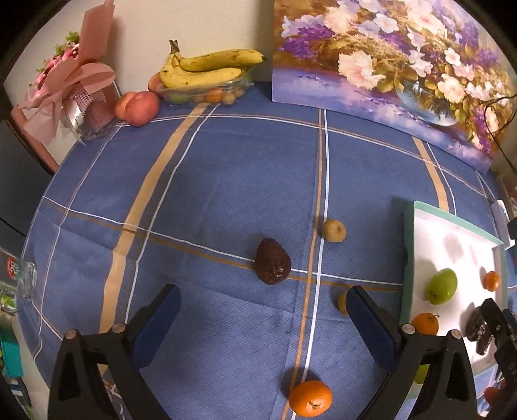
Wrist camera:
the brown fruit @ (271, 258)_width: 1.3 in
the brown fruit @ (271, 258) z distance from camera: 6.7 in
